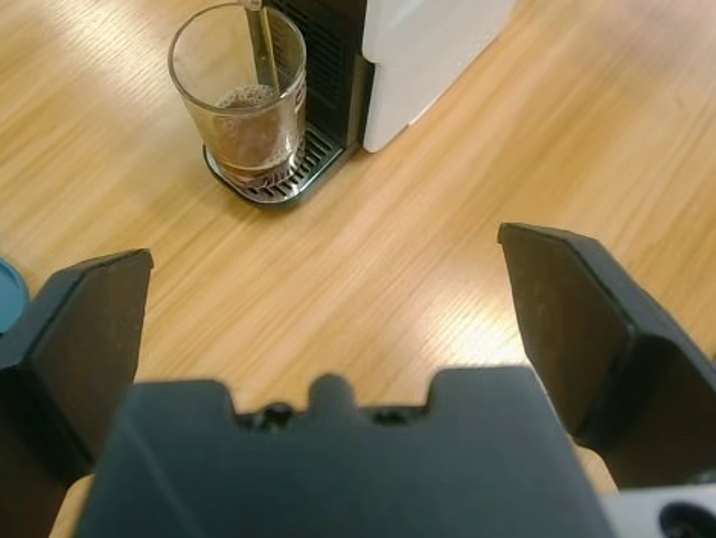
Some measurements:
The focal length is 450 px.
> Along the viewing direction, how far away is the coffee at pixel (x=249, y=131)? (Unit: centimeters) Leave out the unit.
24.9
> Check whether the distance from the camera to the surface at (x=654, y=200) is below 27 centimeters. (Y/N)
N
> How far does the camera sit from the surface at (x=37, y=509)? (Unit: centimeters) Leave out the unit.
7.1
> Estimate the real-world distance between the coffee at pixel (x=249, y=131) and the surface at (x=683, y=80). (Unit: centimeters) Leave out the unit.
37.7
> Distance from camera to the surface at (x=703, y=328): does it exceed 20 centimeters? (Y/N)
Y
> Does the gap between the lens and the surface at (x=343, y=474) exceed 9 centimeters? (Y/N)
N
